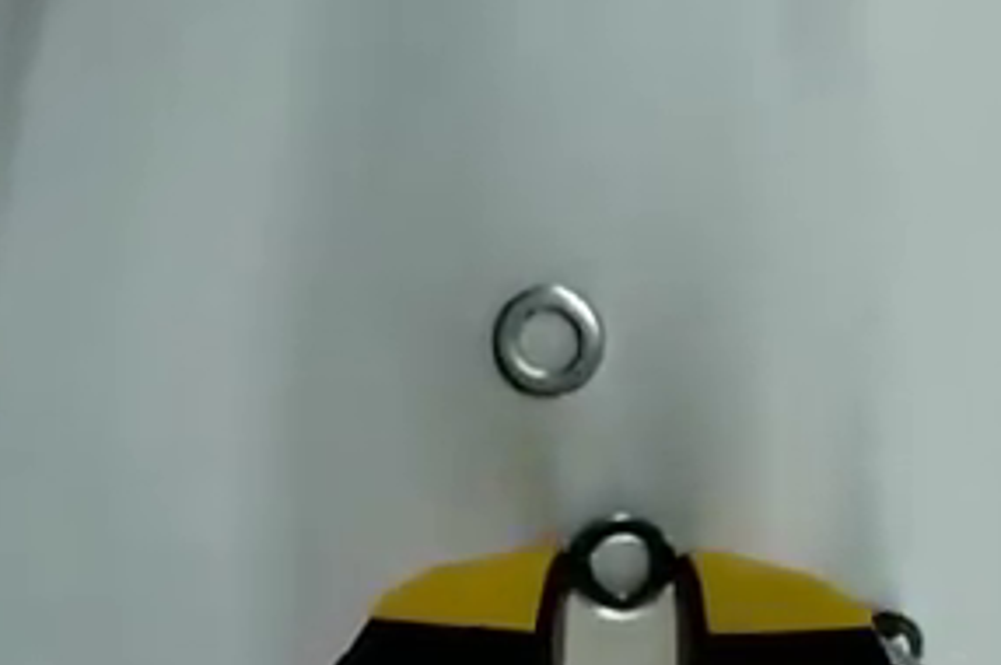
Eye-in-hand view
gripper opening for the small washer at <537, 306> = 19 millimetres
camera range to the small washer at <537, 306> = 131 millimetres
